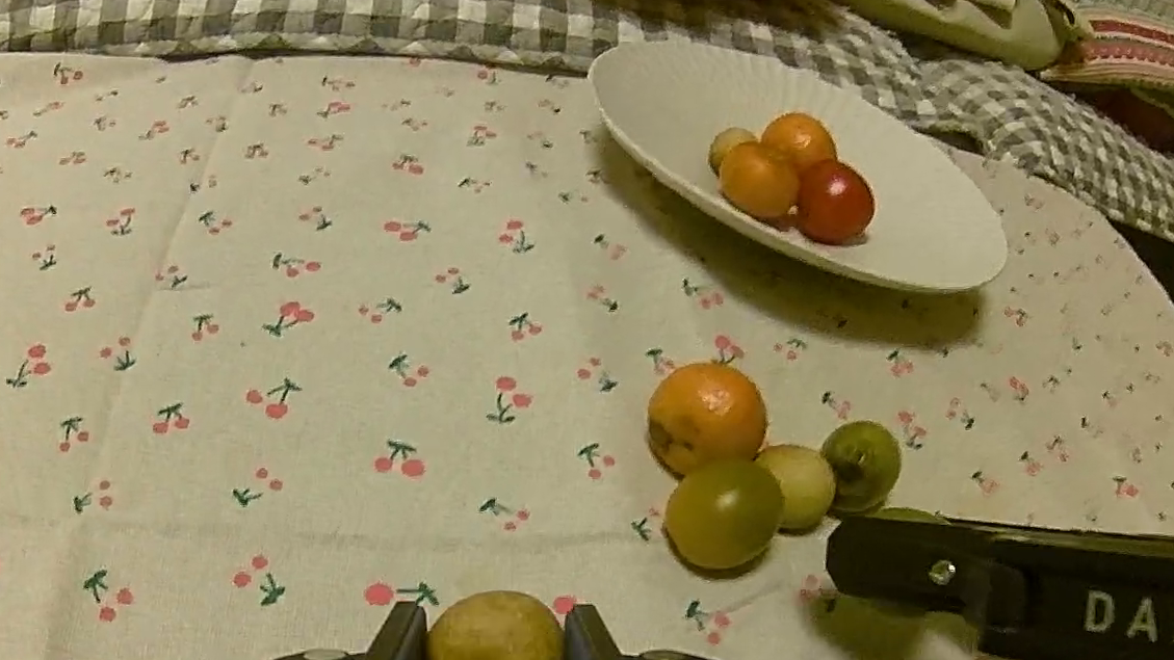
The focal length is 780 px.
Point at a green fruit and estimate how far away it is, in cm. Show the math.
Pixel: (723, 512)
Opposite edges: (664, 515), (783, 515)
Apparent size = 783 − 664 = 119 px
Actual size ≈ 3.1 cm
Depth = focal length × actual size / apparent size = 780 × 3.1 / 119 = 20.3 cm
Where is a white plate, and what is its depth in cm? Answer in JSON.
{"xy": [664, 95], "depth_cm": 34.9}
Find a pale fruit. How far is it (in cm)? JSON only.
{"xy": [497, 643], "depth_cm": 14.4}
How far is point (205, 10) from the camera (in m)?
0.35
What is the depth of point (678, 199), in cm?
32.8
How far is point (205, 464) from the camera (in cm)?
20.0
